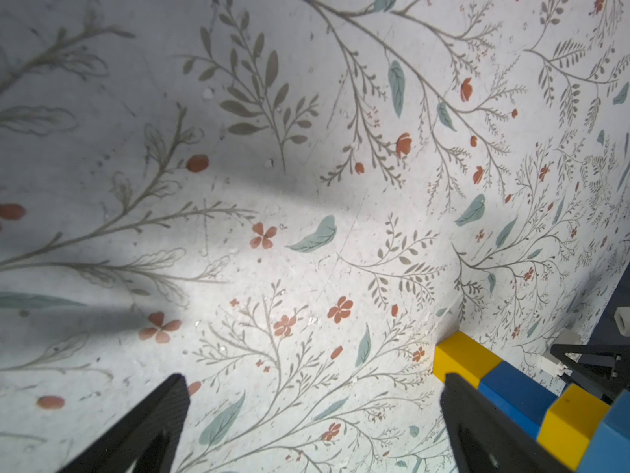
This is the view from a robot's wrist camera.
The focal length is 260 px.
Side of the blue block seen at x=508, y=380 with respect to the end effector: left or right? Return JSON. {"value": "right"}
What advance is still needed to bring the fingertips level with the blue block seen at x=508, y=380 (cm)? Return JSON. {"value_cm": 6.7}
